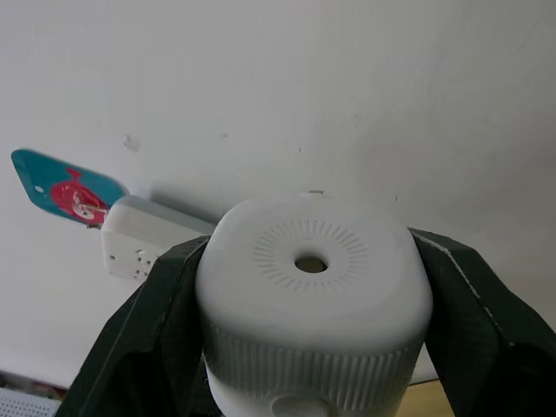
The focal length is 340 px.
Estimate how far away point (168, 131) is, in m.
0.182
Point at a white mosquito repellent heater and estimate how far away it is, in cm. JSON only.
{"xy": [315, 299], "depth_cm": 7.2}
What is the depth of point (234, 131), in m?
0.172
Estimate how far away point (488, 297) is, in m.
0.062
